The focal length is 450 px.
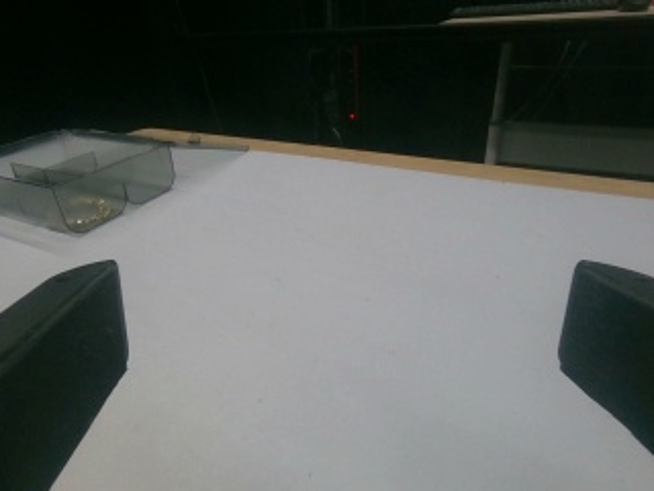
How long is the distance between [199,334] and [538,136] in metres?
1.683

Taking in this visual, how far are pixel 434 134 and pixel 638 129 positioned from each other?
687mm

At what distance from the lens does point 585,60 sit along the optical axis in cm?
159.6

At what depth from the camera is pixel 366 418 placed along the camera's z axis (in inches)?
7.37

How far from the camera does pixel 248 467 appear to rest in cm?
16.7

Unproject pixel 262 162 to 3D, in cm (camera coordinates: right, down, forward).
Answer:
(-7.3, -9.3, 49.4)

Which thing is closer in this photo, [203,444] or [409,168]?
[203,444]

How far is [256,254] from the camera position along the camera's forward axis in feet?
1.023

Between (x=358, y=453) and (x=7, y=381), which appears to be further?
(x=358, y=453)

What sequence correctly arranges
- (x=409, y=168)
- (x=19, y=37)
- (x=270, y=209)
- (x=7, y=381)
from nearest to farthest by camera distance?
(x=7, y=381) → (x=270, y=209) → (x=409, y=168) → (x=19, y=37)

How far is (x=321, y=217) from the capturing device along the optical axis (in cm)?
36.3

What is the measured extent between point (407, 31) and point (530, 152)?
0.646m

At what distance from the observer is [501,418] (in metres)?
0.187

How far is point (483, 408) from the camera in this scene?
0.628 feet

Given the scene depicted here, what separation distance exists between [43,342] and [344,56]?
81.37 inches

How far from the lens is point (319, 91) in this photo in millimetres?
1898

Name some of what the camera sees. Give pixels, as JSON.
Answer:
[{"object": "box", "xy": [64, 179]}]

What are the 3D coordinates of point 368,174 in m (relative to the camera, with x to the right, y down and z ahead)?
(0.041, -0.071, 0.452)
